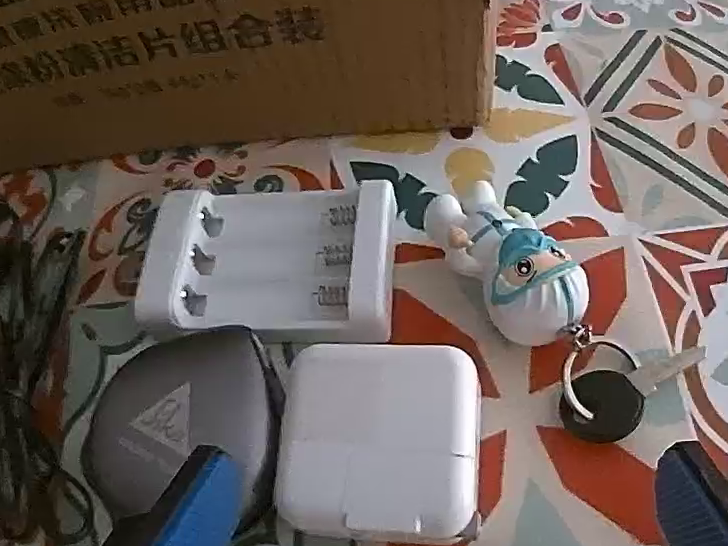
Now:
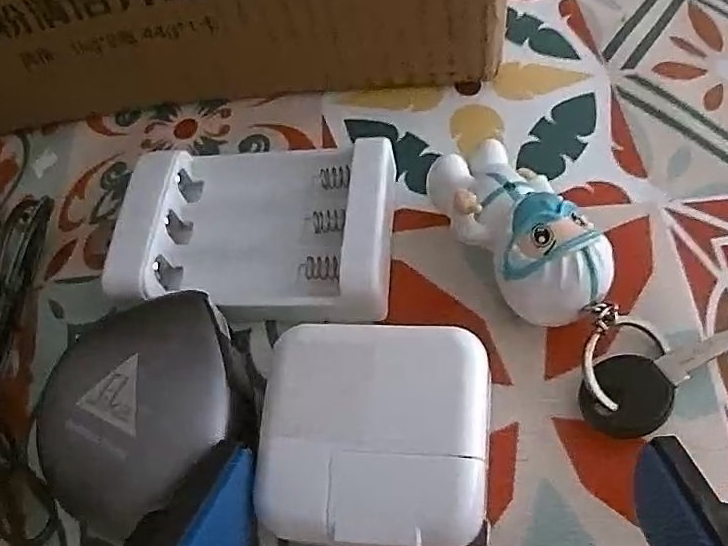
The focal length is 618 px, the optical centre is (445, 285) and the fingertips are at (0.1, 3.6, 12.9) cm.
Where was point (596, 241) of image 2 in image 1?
[572, 271]
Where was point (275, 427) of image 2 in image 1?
[293, 433]
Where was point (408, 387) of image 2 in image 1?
[409, 398]
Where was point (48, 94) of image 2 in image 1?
[75, 133]
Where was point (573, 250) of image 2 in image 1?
[551, 279]
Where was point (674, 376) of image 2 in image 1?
[644, 388]
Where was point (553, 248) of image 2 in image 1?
[534, 277]
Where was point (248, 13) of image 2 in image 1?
[264, 66]
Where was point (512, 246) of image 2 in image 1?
[498, 276]
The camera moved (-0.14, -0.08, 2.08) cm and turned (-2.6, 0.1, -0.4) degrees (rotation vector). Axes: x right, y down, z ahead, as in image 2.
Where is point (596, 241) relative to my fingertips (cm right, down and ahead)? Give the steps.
Same point in image 1: (572, 271)
Lens distortion: small
Corrected for the turn = (572, 271) rotated by (2.6, -0.1, 0.4) degrees = (571, 244)
Parallax in x = 571 - 596 = -25 px
Pixels from centre = 571 - 445 = 126 px
Depth = (focal length · move right - pixels from centre · move ahead) / parallax = (618 · (-0.14) - 126 · 2.08) / (-25) = (-86.52 - 262.08) / (-25) = -348.6 / (-25) = 13.9 cm
Right of the camera = (x - centre x) · depth / focal length = (596 - 445) · 13.9 / 618 = 3.4 cm
Down from the camera = (y - centre y) · depth / focal length = (241 - 285) · 13.9 / 618 = -1.0 cm
Offset = (right, down, depth) - fingertips = (3.4, -1.0, 13.9) - (0.1, 3.6, 12.9) = (3.3, -4.6, 1.0) cm
Between the fingers? no
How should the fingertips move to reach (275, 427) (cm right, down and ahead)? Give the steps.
Same point in image 1: (293, 433)
Lens distortion: small
Corrected for the turn = (293, 433) rotated by (2.6, -0.1, 0.4) degrees = (292, 403)
Parallax in y = 403 - 427 = -24 px
Pixels from centre = 403 - 285 = 118 px
Depth = (focal length · move down - pixels from centre · move ahead) / parallax = (618 · (-0.08) - 118 · 2.08) / (-24) = (-49.44 - 245.44) / (-24) = -294.88 / (-24) = 12.3 cm
Right of the camera ≈ -3.5 cm
Down from the camera ≈ 2.9 cm
Offset = (right, down, depth) - fingertips = (-3.5, 2.9, 12.3) - (0.1, 3.6, 12.9) = (-3.6, -0.7, -0.6) cm
Between the fingers? maybe
